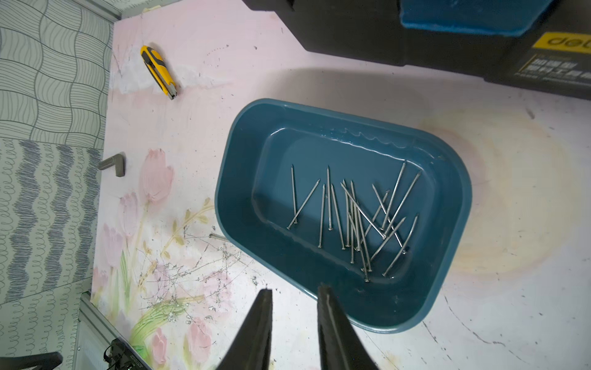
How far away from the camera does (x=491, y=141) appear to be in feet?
0.633

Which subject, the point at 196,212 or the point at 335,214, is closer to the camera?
the point at 335,214

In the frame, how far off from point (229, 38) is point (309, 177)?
26.3cm

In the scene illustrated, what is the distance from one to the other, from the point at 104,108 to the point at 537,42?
82.0 centimetres

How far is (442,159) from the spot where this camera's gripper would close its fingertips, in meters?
0.152

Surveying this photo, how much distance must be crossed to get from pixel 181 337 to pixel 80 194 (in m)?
0.469

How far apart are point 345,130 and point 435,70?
0.107 metres

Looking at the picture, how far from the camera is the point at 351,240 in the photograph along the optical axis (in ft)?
0.798

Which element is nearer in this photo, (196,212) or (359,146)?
(359,146)

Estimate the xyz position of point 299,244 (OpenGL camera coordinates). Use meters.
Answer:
(0.009, -0.079, -0.274)

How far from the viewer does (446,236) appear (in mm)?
161

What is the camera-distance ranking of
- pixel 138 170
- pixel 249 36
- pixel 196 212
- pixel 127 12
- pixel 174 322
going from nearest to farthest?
pixel 249 36
pixel 196 212
pixel 174 322
pixel 138 170
pixel 127 12

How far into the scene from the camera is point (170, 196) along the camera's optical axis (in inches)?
16.36

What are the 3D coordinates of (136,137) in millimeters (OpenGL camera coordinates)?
(-359, 92, -475)

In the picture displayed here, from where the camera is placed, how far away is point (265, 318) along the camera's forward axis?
0.075 m

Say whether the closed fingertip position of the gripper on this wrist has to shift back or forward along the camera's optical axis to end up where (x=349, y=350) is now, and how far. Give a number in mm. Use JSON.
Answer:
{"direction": "back", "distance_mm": 33}

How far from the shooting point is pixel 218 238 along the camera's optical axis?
1.141ft

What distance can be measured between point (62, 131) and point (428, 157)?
2.531 feet

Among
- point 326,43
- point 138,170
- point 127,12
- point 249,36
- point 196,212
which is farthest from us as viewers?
point 127,12

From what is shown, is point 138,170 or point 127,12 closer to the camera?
point 138,170

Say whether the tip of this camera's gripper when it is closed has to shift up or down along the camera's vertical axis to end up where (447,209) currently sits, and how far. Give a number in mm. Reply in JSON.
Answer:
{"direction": "up", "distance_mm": 28}

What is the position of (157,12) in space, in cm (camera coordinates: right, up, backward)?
(-29.3, 33.9, -44.6)

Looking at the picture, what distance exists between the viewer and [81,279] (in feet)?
1.938

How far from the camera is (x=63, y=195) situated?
532 millimetres

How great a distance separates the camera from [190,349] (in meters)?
0.382

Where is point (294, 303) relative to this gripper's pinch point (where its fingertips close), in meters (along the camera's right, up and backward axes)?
(0.001, -0.107, -0.191)
